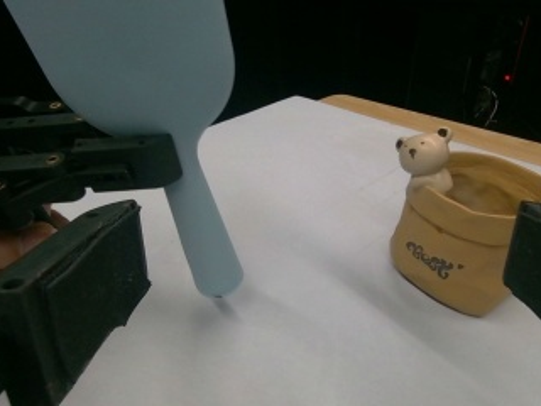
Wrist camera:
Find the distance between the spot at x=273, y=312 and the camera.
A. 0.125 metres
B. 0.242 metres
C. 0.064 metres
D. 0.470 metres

B.

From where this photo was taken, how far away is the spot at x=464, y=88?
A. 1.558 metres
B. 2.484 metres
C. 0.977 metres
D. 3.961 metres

A.

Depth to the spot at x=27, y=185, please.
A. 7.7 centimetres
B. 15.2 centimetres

B.

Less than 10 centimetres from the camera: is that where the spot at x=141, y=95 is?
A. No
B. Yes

A.

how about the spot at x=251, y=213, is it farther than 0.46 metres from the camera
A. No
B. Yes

A.

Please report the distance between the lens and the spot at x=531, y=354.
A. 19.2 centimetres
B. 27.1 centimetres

A.

